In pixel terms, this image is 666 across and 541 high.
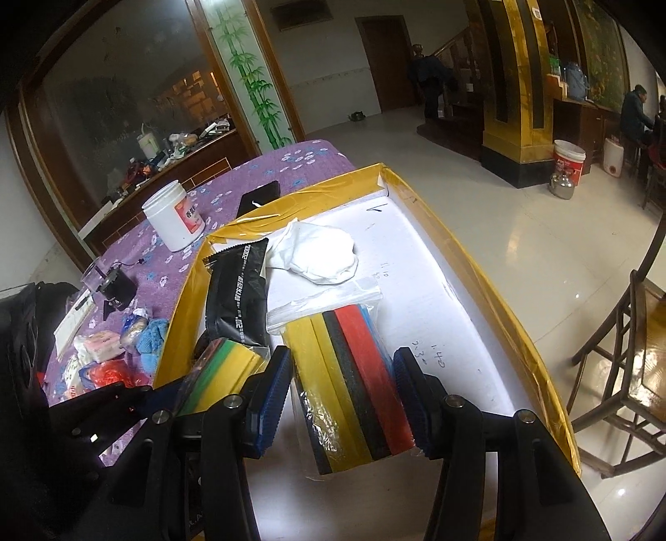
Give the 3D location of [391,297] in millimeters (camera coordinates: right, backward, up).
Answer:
(39, -186, -8)

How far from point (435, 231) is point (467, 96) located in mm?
3393

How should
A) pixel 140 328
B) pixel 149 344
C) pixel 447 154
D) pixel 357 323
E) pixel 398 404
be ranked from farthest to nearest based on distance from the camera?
pixel 447 154
pixel 140 328
pixel 149 344
pixel 357 323
pixel 398 404

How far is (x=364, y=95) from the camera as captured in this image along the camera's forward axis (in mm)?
3624

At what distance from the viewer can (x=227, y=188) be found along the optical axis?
541mm

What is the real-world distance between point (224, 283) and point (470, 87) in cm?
364.0

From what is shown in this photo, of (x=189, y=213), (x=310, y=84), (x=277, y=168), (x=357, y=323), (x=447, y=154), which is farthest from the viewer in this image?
(x=310, y=84)

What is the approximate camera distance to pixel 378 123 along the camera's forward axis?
3379mm

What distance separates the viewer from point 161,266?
14.89 inches

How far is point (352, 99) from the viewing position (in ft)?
11.893

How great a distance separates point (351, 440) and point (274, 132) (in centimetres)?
144.5

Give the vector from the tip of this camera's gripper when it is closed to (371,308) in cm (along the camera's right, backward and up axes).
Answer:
(1.9, -3.4, 2.2)

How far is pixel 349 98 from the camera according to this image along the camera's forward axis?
3.599 m

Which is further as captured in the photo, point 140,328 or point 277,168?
point 277,168

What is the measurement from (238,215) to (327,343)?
0.341 m

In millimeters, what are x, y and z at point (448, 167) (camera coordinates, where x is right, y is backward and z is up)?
(941, -1893, 1021)

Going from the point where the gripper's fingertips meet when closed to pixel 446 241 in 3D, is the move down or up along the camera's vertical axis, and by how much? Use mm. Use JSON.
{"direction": "up", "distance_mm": 67}

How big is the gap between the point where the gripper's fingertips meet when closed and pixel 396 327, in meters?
0.054

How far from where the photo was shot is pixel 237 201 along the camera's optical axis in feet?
1.500

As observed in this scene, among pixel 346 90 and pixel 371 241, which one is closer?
pixel 371 241

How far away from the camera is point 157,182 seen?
3.199 ft

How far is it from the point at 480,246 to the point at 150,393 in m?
1.445

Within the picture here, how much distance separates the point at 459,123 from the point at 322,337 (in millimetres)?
2979

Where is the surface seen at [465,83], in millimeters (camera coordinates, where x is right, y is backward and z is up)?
(1636, -2224, 2625)

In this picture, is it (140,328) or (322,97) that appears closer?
(140,328)

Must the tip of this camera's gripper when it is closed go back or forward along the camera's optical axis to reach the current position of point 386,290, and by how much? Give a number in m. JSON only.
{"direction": "forward", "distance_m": 0.064}

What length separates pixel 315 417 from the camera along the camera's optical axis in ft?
0.340
